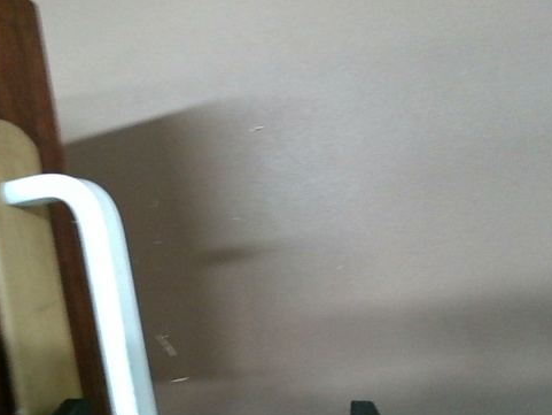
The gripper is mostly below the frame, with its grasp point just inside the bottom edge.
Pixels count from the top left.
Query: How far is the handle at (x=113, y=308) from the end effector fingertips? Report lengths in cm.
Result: 5.9 centimeters
